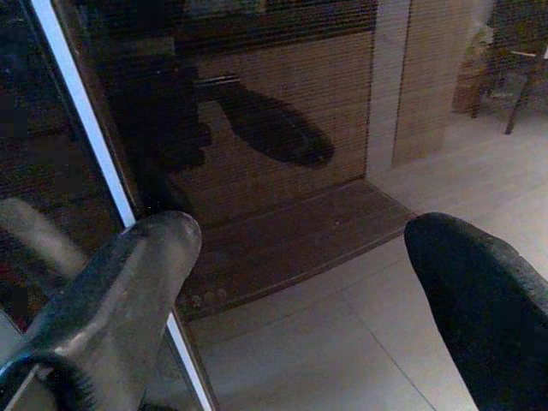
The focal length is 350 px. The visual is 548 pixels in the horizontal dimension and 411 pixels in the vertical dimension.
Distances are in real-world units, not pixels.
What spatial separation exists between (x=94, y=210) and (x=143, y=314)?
0.157 feet

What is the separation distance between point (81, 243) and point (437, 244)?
0.102m

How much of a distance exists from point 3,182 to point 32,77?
3.0 cm

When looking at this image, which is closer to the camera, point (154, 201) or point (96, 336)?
point (96, 336)

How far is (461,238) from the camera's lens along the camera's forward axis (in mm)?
79

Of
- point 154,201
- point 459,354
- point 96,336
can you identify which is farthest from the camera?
point 154,201

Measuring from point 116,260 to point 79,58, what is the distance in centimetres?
5.6

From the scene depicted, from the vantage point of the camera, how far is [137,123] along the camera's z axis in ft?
0.317

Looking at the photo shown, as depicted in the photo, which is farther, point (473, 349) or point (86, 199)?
point (86, 199)

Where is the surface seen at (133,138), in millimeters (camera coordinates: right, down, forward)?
(-39, -18, 96)

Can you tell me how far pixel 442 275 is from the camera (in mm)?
81

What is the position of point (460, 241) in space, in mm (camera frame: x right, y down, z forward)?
(42, 9, 79)

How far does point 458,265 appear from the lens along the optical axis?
76 mm

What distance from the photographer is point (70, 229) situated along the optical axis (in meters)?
0.104

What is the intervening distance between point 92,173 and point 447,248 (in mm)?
92

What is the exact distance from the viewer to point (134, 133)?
96 mm

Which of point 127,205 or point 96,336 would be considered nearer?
point 96,336

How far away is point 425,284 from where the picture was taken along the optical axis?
0.093 m

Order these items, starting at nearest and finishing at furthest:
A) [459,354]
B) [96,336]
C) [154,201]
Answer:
[96,336] → [459,354] → [154,201]

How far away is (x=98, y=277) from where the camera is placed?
0.062 meters

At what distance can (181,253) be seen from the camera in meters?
0.087

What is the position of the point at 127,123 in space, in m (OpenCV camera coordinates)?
(-0.040, -0.021, 0.095)
